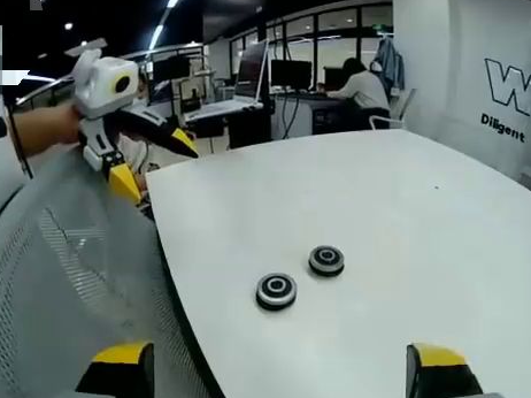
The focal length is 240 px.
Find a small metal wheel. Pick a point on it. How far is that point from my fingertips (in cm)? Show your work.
Where the fingertips would meet: pixel (280, 343), depth ≈ 12.5 cm
Small metal wheel: pixel (276, 289), depth ≈ 25.1 cm
Ahead = object depth − fingertip depth = 25.1 − 12.5 = 12.6 cm
Right of the fingertips ≈ 0.0 cm
Down from the fingertips ≈ -0.2 cm
Total distance = √(ahead² + right² + down²) = √(12.6² + 0.0² + (-0.2)²) = 12.6 cm
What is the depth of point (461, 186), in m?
0.514
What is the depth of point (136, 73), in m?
0.210
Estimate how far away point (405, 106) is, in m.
1.827
